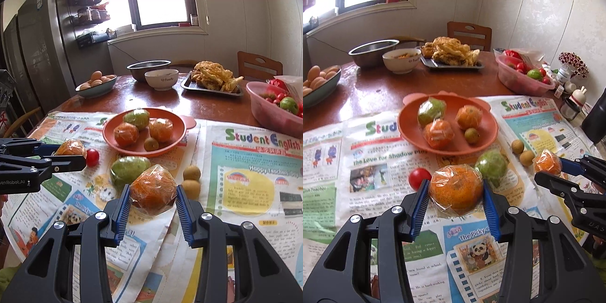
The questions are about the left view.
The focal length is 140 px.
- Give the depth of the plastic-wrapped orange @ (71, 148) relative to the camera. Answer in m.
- Close to 0.15 m.
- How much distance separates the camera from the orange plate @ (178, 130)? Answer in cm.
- Roughly 24 cm.
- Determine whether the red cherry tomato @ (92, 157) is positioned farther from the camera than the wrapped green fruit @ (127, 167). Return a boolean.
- True
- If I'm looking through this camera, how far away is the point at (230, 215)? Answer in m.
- Around 0.14 m.
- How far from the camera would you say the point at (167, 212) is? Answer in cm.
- That's 16 cm.
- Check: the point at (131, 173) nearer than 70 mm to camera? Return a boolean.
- False
